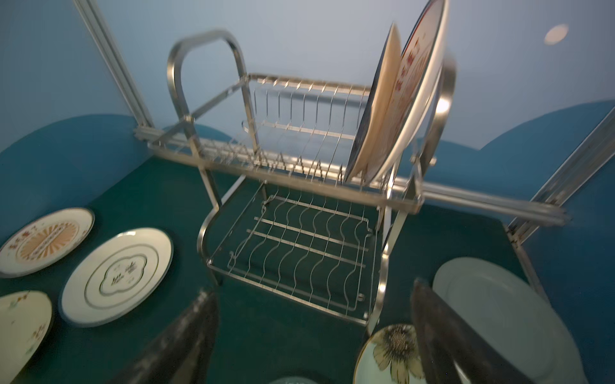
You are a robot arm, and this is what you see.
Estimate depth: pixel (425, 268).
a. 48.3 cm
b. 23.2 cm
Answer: a.
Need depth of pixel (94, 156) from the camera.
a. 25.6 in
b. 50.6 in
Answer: a.
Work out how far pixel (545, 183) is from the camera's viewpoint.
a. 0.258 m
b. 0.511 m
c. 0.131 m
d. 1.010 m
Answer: b.
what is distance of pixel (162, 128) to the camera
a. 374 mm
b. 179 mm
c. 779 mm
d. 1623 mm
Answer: c.
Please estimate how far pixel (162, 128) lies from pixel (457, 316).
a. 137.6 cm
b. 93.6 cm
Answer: b.
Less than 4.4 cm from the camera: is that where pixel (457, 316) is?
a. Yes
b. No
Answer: b.
